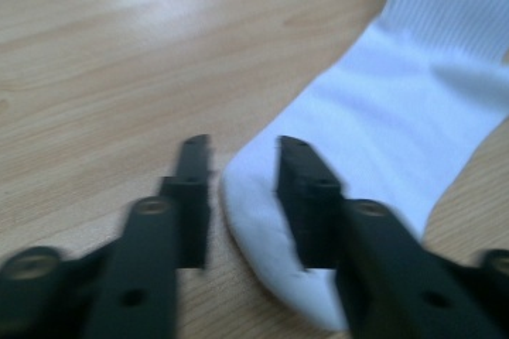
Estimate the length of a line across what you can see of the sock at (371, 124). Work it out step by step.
Physical size ≈ 8.1 cm
Edge pixels: (317, 78), (446, 188)
Size in the image = sqrt((446 - 317)^2 + (188 - 78)^2) = 170 px
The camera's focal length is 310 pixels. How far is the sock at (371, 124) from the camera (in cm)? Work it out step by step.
Distance from the camera = focal length * physical size / size in the image = 310 * 8.1 / 170 = 14.8 cm
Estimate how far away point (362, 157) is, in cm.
14.2
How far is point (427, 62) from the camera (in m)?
0.171
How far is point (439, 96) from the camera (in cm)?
16.2
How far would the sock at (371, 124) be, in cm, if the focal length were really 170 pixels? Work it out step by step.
Distance from the camera = focal length * physical size / size in the image = 170 * 8.1 / 170 = 8.1 cm
